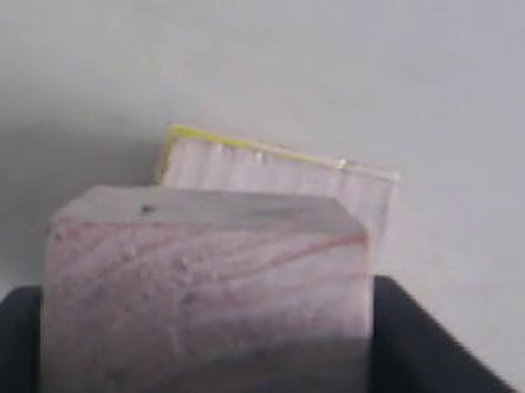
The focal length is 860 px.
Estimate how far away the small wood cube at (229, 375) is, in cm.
9.8
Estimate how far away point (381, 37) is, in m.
0.384
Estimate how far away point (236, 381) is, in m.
0.089
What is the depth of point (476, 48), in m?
0.379
